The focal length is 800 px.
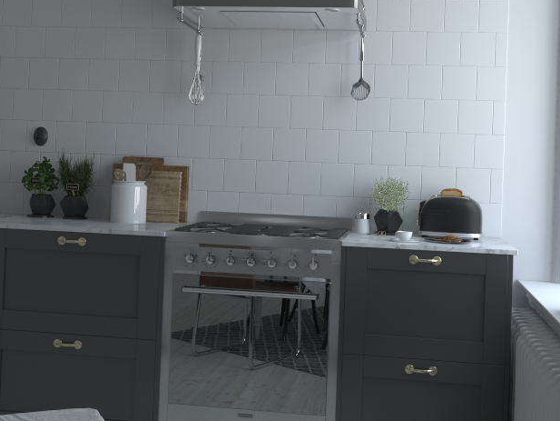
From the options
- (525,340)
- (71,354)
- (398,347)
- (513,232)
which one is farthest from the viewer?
(513,232)

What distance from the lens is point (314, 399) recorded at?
137 inches

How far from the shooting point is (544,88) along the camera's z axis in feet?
12.7

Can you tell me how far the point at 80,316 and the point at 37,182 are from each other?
33.4 inches

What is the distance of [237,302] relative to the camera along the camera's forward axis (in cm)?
352

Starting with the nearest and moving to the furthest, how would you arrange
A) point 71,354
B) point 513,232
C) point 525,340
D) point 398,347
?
point 525,340 < point 398,347 < point 71,354 < point 513,232

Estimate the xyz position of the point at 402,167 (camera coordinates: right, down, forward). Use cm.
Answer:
(61, -21, 399)

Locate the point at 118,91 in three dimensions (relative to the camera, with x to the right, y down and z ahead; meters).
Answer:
(-0.85, -0.62, 4.21)

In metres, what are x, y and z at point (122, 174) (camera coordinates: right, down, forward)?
(-0.77, -0.18, 3.95)

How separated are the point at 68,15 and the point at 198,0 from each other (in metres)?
1.03

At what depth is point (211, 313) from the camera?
3.55 metres

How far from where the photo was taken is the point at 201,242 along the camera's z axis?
3542 mm

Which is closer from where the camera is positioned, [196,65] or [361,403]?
[361,403]

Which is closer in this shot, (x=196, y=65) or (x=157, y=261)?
(x=157, y=261)

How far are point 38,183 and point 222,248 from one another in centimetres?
118

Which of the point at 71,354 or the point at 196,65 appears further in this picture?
the point at 196,65

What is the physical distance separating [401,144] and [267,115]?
2.28 feet

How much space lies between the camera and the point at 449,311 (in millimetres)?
3383

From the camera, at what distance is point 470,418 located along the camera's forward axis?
339 centimetres

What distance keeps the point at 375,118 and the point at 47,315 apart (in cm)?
181

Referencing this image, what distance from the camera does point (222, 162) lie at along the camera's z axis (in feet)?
13.6

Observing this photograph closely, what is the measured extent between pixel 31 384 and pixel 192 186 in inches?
47.7

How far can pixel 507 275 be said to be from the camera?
3.33 meters
